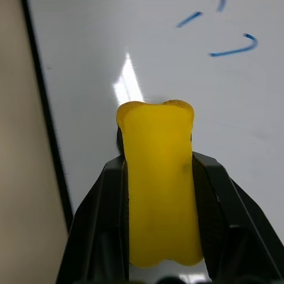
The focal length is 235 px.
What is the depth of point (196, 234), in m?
0.083
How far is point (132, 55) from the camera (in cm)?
13.9
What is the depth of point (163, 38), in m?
0.144
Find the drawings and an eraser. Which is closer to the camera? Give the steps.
Drawings: pixel (234, 51), depth ≈ 14.4 cm
Eraser: pixel (160, 195), depth ≈ 8.5 cm
Depths: 8.5 < 14.4
Closer to the camera: eraser
